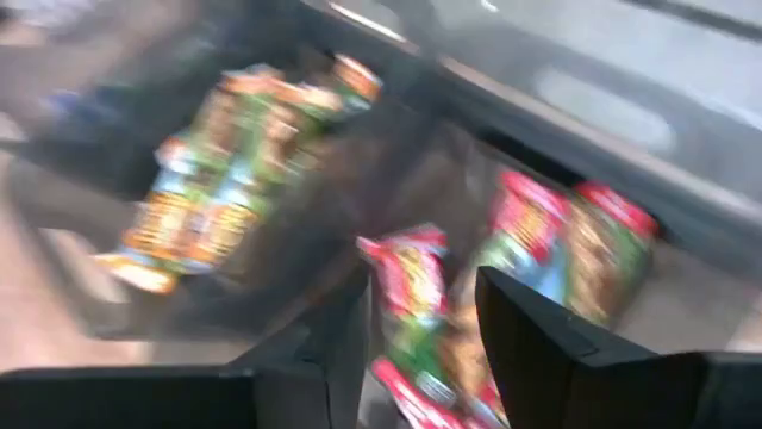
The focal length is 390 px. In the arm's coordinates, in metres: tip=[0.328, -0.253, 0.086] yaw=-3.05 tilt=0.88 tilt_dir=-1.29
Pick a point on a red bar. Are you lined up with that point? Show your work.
Red bar: pixel (410, 292)
Going straight down, the gripper lands at: (447, 336)
Offset right in the picture ≈ -0.015 m
Offset up in the picture ≈ 0.020 m
Picture right, in the arm's axes = (cos(yaw), sin(yaw)) = (cos(-3.05), sin(-3.05)) = (-0.996, -0.091)
Picture up, in the arm's axes = (-sin(yaw), cos(yaw)) = (0.091, -0.996)
Move = offset right × picture right + offset up × picture up = -0.015 × (-0.996, -0.091) + 0.020 × (0.091, -0.996) = (0.017, -0.019) m
Goal = tip + move = (0.328, -0.253) + (0.017, -0.019) = (0.345, -0.272) m
Distance to move = √(0.017² + (-0.019)²) = 0.025 m
Lined up (within 0.02 m)? 0.025 ≥ 0.02, so no
